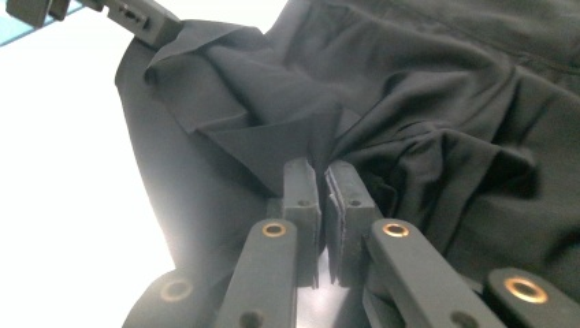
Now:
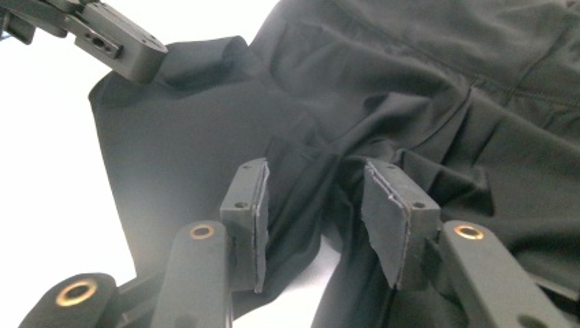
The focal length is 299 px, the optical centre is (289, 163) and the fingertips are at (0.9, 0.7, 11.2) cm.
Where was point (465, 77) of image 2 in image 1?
[508, 55]
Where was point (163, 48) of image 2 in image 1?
[179, 21]
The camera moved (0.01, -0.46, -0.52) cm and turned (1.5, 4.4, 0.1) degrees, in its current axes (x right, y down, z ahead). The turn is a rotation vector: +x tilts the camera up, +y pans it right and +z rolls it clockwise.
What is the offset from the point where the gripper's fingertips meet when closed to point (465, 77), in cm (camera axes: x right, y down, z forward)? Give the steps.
In image 1: (508, 55)
Lens distortion: small
With the camera's turn undone = (508, 55) rotated by (-1.5, -4.4, -0.1) degrees = (473, 69)
Parallax in x = 473 - 465 = 8 px, too small to triangulate
Depth ~ 19.2 cm
Right of the camera ~ 11.5 cm
Down from the camera ~ -5.6 cm
From the fingertips = (right, down, depth) - fingertips = (11.5, -5.6, 19.2) - (0.9, 0.7, 11.2) = (10.6, -6.3, 8.0) cm
Between the fingers? no
